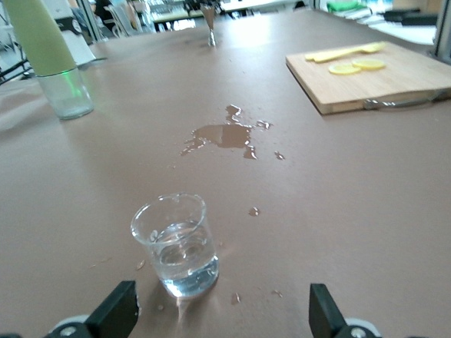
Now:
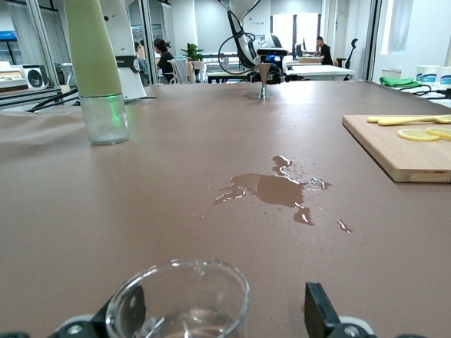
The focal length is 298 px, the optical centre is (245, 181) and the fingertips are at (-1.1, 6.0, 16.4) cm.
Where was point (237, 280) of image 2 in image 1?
[197, 201]
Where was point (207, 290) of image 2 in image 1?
[182, 210]
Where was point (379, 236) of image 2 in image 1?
[304, 158]
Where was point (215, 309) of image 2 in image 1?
[189, 220]
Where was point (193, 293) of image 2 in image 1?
[174, 213]
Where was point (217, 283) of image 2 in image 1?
[187, 205]
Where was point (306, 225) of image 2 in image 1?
[252, 159]
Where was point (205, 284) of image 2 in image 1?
[180, 206]
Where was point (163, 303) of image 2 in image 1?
[158, 222]
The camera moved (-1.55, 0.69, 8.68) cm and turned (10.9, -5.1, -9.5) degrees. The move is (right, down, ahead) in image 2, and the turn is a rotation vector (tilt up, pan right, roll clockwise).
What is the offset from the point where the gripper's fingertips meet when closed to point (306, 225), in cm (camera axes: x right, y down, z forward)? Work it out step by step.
In image 1: (252, 159)
Lens distortion: small
With the camera's turn undone = (252, 159) rotated by (-10.9, 5.1, 9.5) degrees = (278, 219)
Parallax in x = 278 - 306 = -28 px
Pixels from centre = 278 - 245 = 33 px
Depth = (focal length · move right - pixels from centre · move ahead) / parallax = (298 · (-1.55) - 33 · 8.68) / (-28) = (-461.9 - 286.44) / (-28) = -748.34 / (-28) = 26.7 cm
Right of the camera = (x - centre x) · depth / focal length = (306 - 245) · 26.7 / 298 = 5.5 cm
Down from the camera = (y - centre y) · depth / focal length = (225 - 181) · 26.7 / 298 = 3.9 cm
From the fingertips = (right, down, depth) - fingertips = (5.5, 3.9, 26.7) - (-1.1, 6.0, 16.4) = (6.6, -2.1, 10.3) cm
Between the fingers? no
